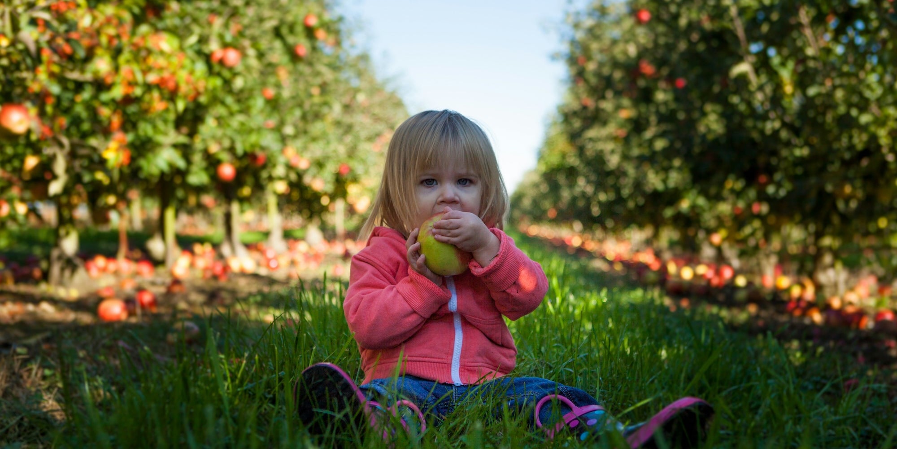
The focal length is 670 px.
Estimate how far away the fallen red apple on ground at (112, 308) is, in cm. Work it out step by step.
Edges: (97, 310), (127, 311)
True size ~ 20.9 cm
Size in the image = sqrt((127 - 97)**2 + (311 - 310)**2) = 30 px
Distance from the camera = focal length * true size / size in the image = 670 * 20.9 / 30 = 466.8 cm
